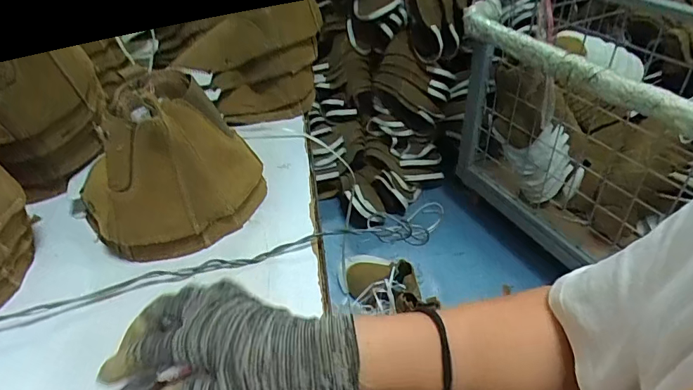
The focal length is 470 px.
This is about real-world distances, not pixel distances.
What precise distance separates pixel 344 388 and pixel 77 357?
240 mm

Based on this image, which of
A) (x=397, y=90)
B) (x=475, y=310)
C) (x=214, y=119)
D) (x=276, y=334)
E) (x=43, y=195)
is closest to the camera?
(x=276, y=334)

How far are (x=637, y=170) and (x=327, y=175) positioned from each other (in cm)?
102.6

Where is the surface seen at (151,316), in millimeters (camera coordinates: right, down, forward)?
(-140, 87, 336)

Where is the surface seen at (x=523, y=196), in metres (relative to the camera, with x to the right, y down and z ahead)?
(0.541, 0.003, 1.425)

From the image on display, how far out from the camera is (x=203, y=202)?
46.6cm

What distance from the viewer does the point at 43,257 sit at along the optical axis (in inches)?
19.56

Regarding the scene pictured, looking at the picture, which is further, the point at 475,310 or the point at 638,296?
the point at 475,310

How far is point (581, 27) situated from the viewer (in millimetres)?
1564

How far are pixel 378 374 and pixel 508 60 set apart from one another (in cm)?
113.1

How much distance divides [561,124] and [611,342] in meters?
1.104

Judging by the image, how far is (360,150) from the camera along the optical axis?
1799 millimetres

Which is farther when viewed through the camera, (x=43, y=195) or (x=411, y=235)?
(x=411, y=235)

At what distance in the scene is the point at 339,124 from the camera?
1.865 metres

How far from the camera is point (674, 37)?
1287 millimetres

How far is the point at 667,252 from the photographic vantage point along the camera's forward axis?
25.1 centimetres

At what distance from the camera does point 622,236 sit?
48.12 inches

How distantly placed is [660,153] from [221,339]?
4.221ft

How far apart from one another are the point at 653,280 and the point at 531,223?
1.255 meters

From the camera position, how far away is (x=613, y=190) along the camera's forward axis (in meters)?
1.219

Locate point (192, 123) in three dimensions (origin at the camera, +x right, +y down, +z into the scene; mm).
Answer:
(-148, -68, 448)

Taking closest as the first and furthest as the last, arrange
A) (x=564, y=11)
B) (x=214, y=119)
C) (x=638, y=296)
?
(x=638, y=296) → (x=214, y=119) → (x=564, y=11)

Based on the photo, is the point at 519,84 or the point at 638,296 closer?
the point at 638,296
